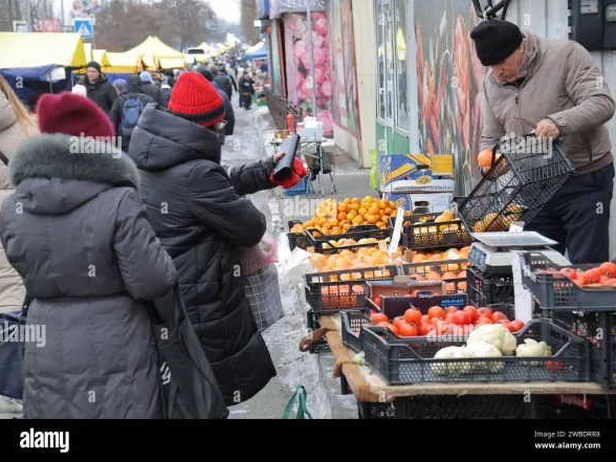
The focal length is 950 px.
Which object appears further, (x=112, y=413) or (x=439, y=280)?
(x=439, y=280)

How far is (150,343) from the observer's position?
400 centimetres

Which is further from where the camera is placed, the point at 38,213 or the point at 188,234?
the point at 188,234

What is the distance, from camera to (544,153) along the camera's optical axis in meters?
5.05

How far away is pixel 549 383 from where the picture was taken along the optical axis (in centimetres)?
383

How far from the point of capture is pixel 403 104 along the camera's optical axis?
1315 cm

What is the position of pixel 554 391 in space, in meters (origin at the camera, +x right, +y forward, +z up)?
(0.97, 3.77, -0.63)

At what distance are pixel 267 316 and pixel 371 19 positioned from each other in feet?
41.6

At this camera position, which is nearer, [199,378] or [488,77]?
[199,378]

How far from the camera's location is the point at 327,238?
747 centimetres

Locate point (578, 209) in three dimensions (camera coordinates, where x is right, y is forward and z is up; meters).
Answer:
(1.56, 5.48, 0.13)

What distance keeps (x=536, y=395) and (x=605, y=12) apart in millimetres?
3405

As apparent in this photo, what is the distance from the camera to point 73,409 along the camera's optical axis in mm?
3879

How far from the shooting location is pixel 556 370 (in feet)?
12.7

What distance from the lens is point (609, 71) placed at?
6.53m

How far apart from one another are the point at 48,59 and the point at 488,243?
16.2 m

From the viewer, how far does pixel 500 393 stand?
150 inches

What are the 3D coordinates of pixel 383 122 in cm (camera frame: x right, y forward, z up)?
(120, 1501, 171)

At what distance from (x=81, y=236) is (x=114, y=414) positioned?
0.73 m

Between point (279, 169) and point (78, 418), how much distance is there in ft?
8.03

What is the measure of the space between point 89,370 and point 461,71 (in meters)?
6.66
